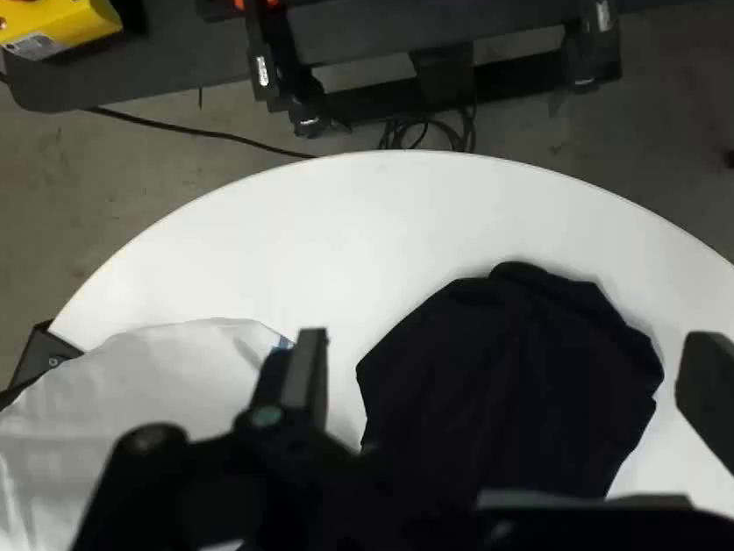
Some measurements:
> What's the depth to the surface at <26, 536>?
a. 9.5 inches
b. 26.3 inches
c. 15.8 inches
c
> What's the depth to the surface at <77, 48>?
a. 20.7 inches
b. 9.9 inches
c. 30.1 inches
d. 14.3 inches
a
> What's the depth to the surface at <489, 341>?
a. 21.2 inches
b. 203.7 inches
c. 95.8 inches
d. 45.1 inches
a
> What's the depth to the surface at <186, 197>?
a. 111.2 inches
b. 224.3 inches
c. 55.1 inches
c
> What's the depth to the surface at <540, 155>?
a. 70.6 inches
b. 47.9 inches
c. 22.0 inches
d. 32.5 inches
b
> What's the depth to the surface at <69, 82>?
a. 13.8 inches
b. 21.0 inches
b
> what is distance of the surface at <456, 447> to the camera
a. 21.4 inches
b. 91.5 inches
c. 44.3 inches
a
> How far is the surface at <186, 197> from the surface at <77, 48>?
a. 16.9 inches
b. 34.9 inches
b
